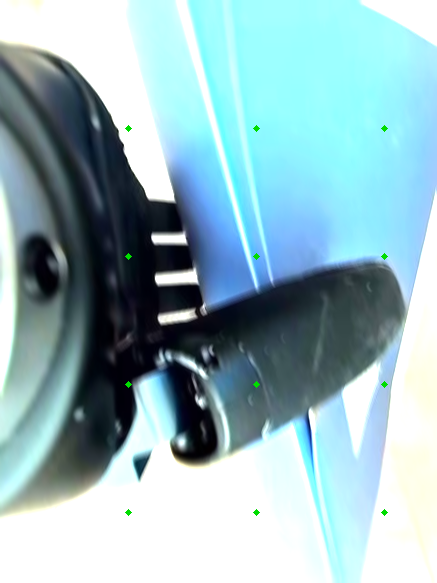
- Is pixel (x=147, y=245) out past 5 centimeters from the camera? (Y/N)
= Y.
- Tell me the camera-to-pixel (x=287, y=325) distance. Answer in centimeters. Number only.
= 6
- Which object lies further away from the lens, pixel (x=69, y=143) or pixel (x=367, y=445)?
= pixel (x=367, y=445)
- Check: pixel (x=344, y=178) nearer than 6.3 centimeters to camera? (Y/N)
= N.
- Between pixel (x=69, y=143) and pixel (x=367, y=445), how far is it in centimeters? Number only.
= 15
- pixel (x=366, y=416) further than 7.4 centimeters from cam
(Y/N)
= Y.
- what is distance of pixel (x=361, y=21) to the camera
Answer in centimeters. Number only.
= 12
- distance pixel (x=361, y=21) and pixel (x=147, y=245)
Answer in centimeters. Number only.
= 14
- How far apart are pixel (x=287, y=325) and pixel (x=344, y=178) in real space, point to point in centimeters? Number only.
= 8
